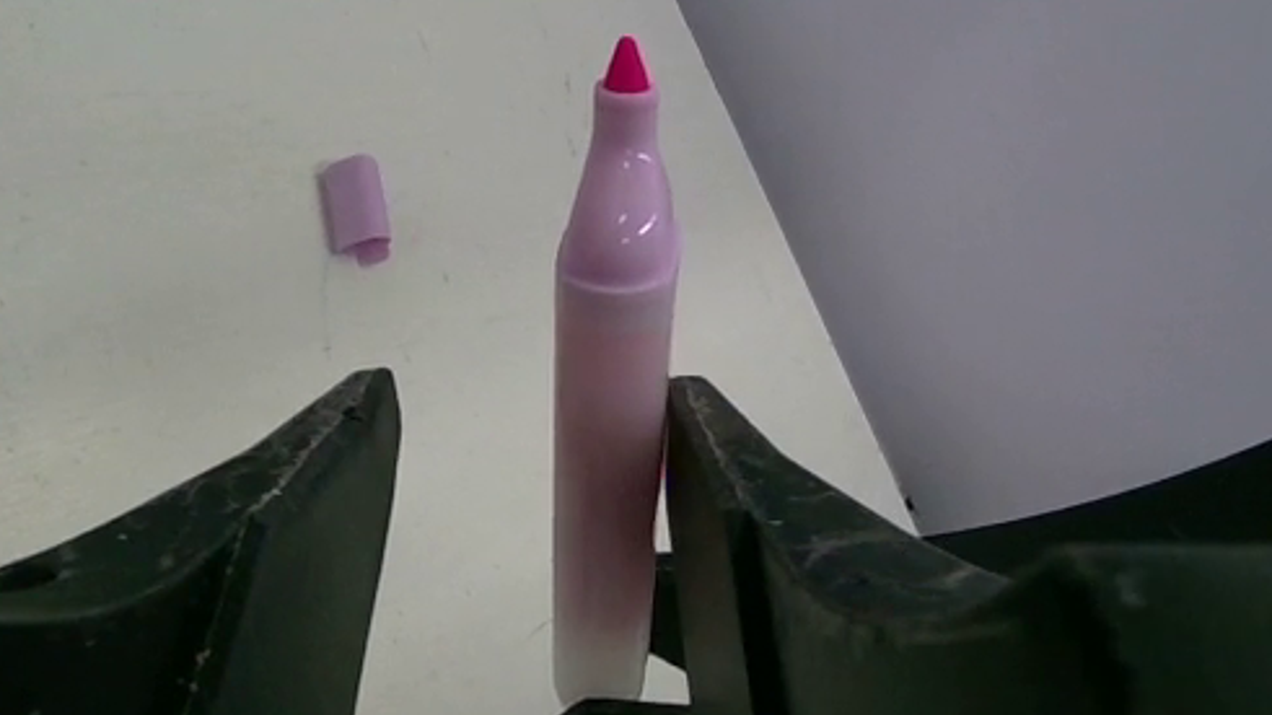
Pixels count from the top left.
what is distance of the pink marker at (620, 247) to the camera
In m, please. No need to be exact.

about 0.12 meters

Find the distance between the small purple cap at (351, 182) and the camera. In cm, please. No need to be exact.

about 43 centimeters

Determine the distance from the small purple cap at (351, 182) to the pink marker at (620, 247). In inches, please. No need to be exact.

about 13 inches

